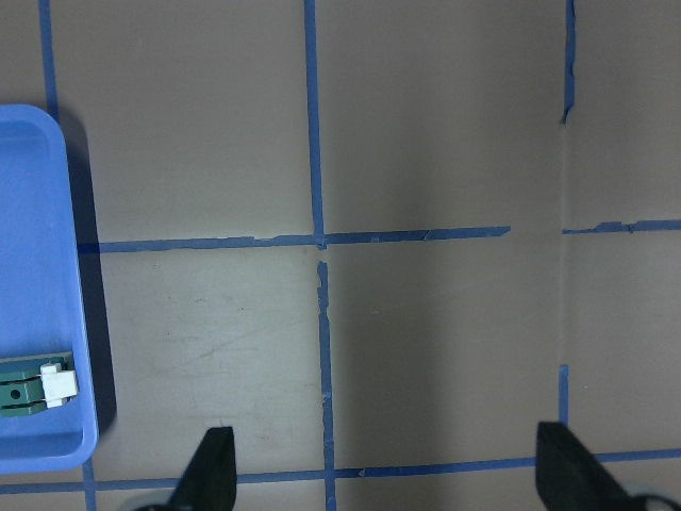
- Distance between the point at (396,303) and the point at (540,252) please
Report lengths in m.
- 0.15 m.
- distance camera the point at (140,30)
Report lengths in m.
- 0.45 m.
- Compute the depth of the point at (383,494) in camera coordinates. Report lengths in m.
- 0.51 m.
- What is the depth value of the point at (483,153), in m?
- 0.47 m.
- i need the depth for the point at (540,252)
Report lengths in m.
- 0.48 m.
